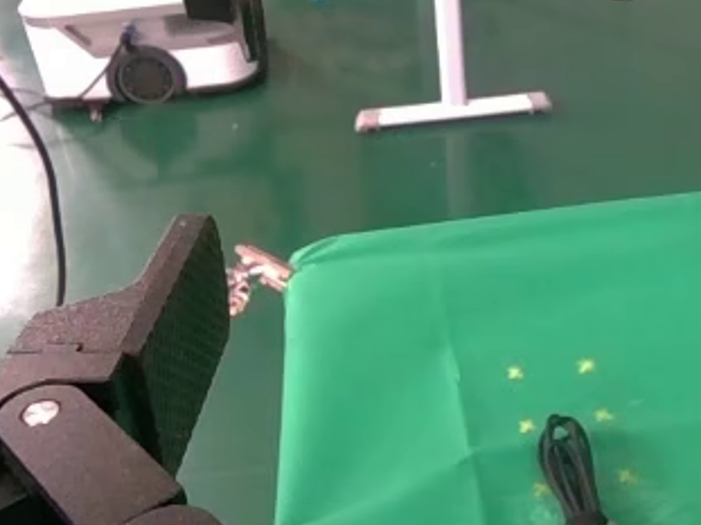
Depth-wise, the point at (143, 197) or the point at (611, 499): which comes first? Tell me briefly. That's the point at (611, 499).
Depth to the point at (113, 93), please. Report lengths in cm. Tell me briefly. Estimated at 273.8 centimeters.
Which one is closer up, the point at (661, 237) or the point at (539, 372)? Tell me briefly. I'd say the point at (539, 372).
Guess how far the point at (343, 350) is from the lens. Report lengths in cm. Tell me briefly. About 88.3 centimeters.
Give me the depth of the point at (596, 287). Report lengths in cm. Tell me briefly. The camera is 91.1 centimeters from the point at (596, 287).
